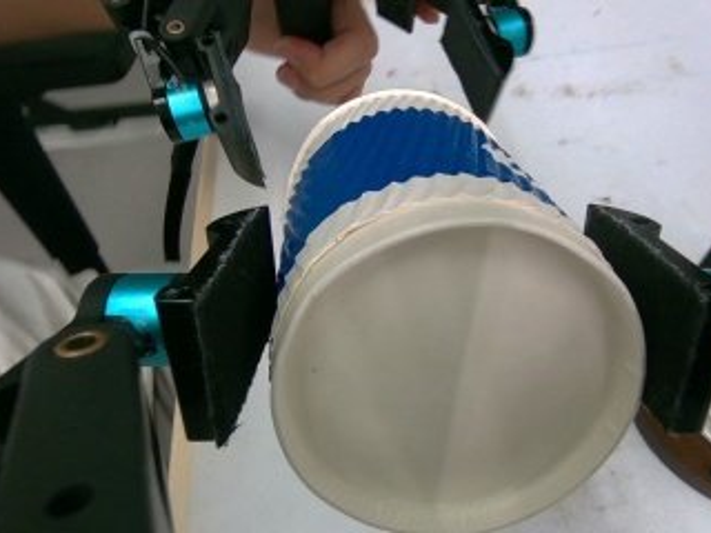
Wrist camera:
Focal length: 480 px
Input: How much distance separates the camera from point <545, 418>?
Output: About 7.8 centimeters.
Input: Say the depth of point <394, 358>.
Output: About 7.2 centimeters.
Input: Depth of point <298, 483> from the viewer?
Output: About 22.4 centimeters.
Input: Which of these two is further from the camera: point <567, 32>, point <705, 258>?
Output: Point <567, 32>.
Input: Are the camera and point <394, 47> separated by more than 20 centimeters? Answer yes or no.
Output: Yes.
